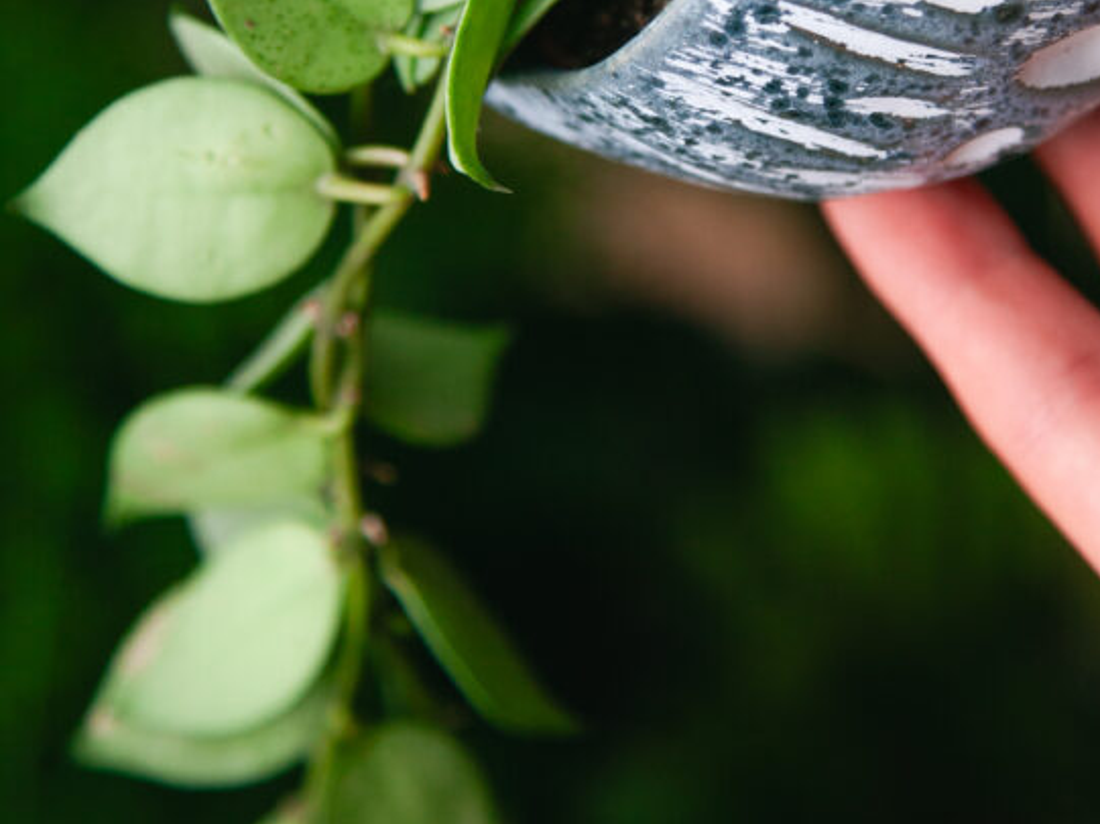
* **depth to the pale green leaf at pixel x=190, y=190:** 0.26 metres
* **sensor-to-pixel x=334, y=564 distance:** 0.29 metres
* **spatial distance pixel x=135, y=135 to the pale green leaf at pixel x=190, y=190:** 0.01 metres
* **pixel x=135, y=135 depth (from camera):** 0.26 metres
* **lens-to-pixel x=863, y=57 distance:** 0.24 metres
